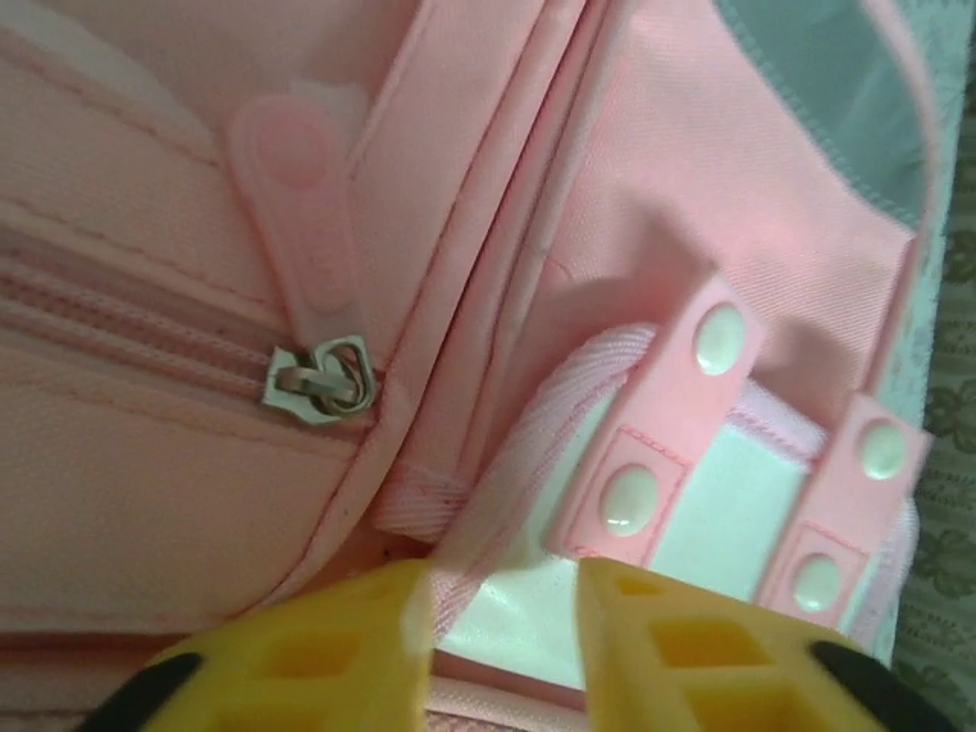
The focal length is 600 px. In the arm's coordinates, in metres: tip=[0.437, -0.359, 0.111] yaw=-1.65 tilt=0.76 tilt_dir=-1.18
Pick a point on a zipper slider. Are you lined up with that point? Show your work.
Zipper slider: pixel (302, 385)
Where the gripper would land if lowered vertically: (504, 584)
Gap right in the image ≈ -0.028 m
Gap up in the image ≈ 0.035 m
Image right, in the arm's axes = (cos(yaw), sin(yaw)) = (cos(-1.65), sin(-1.65)) = (-0.079, -0.997)
Image up, in the arm's axes = (-sin(yaw), cos(yaw)) = (0.997, -0.079)
Move = gap right · image right + gap up · image up = -0.028 · (-0.079, -0.997) + 0.035 · (0.997, -0.079) = (0.037, 0.025) m
New position = tip + move = (0.437, -0.359) + (0.037, 0.025) = (0.474, -0.334) m
Length of the move = √(0.037² + 0.025²) = 0.045 m
Lined up (within 0.02 m)? 0.045 ≥ 0.02, so no
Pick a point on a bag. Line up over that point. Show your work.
Bag: pixel (479, 321)
Where the gripper would land if lowered vertically: (504, 584)
Gap right in the image ≈ 0.001 m
Gap up in the image ≈ 0.041 m
Image right, in the arm's axes = (cos(yaw), sin(yaw)) = (cos(-1.65), sin(-1.65)) = (-0.079, -0.997)
Image up, in the arm's axes = (-sin(yaw), cos(yaw)) = (0.997, -0.079)
Move = gap right · image right + gap up · image up = 0.001 · (-0.079, -0.997) + 0.041 · (0.997, -0.079) = (0.041, -0.004) m
New position = tip + move = (0.437, -0.359) + (0.041, -0.004) = (0.478, -0.363) m
Length of the move = √(0.041² + (-0.004)²) = 0.041 m
Lined up before moving (within 0.02 m)? 0.041 ≥ 0.02, so no
